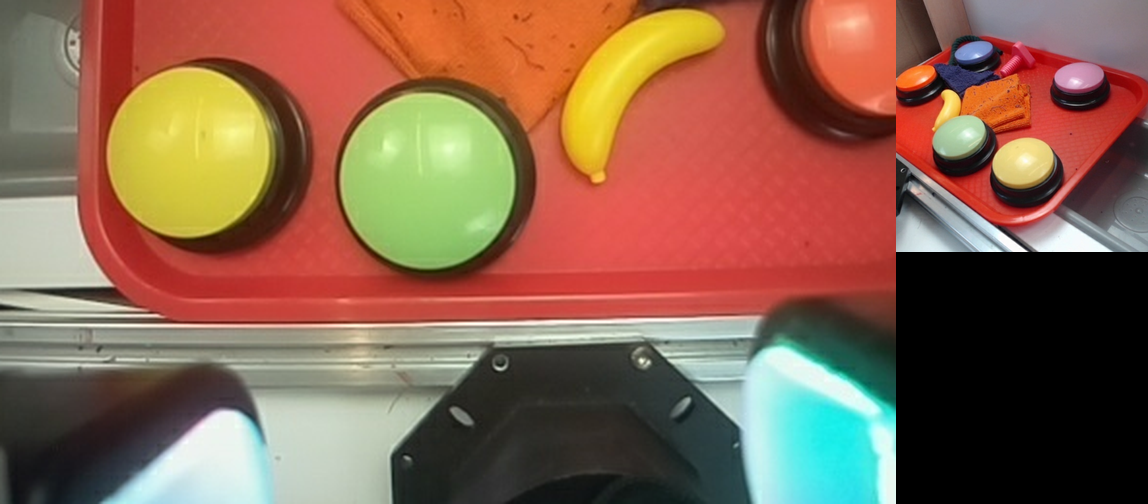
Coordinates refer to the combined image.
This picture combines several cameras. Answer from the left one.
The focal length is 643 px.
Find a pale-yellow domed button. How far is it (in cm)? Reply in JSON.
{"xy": [193, 152], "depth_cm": 25.4}
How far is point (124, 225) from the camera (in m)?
0.28
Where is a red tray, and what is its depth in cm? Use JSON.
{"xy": [739, 225], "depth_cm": 28.9}
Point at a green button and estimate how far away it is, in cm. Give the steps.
Position in the image: (433, 175)
Endpoints: (338, 177), (534, 177)
Span in the image = 534 − 338 = 196 px
Real span ≈ 8.0 cm
Distance = focal length × real span / span in the image = 643 × 8.0 / 196 = 26.2 cm
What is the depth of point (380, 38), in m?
0.28
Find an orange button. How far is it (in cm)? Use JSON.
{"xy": [875, 39], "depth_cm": 25.8}
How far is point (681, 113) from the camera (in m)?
0.29
